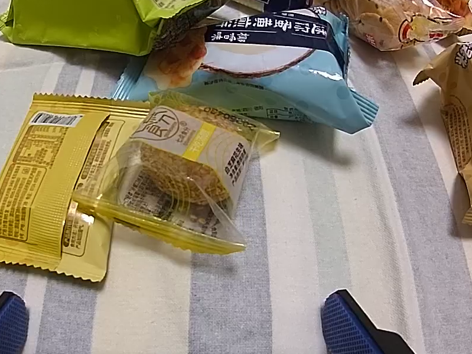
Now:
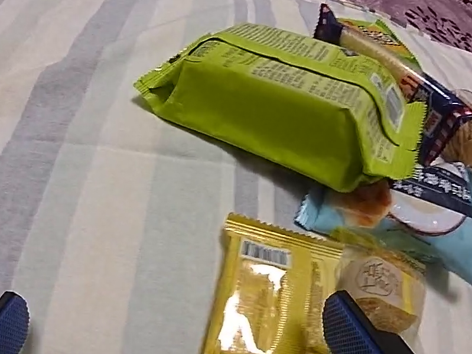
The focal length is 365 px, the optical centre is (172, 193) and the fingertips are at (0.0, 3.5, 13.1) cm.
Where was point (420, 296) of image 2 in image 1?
[233, 148]
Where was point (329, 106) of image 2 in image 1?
out of view
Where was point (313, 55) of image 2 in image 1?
out of view
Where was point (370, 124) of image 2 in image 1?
out of view
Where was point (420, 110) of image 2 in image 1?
out of view
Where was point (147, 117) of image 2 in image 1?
[4, 46]
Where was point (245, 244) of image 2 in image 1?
[38, 115]
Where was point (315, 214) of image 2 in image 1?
[130, 87]
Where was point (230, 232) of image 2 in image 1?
[31, 109]
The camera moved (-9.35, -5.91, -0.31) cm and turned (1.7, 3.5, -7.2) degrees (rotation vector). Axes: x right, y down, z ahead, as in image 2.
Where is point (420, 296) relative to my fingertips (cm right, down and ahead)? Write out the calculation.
Same point in image 1: (233, 148)
Lens distortion: too large to triangulate
Depth by eye ~ 12.7 cm
Right of the camera ~ 10.8 cm
Down from the camera ~ 4.5 cm
Offset = (right, down, depth) - fingertips = (10.8, 4.5, 12.7) - (0.0, 3.5, 13.1) = (10.8, 1.0, -0.4) cm
If I closed now, would that point be between the fingertips? no
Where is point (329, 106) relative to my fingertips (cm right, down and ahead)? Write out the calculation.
Same point in image 1: out of view, so can't triangulate
Depth by eye ~ 14.3 cm
Right of the camera ~ 6.7 cm
Down from the camera ~ -3.7 cm
Offset = (right, down, depth) - fingertips = (6.7, -3.7, 14.3) - (0.0, 3.5, 13.1) = (6.7, -7.2, 1.2) cm
If I closed now, would that point be between the fingertips? no
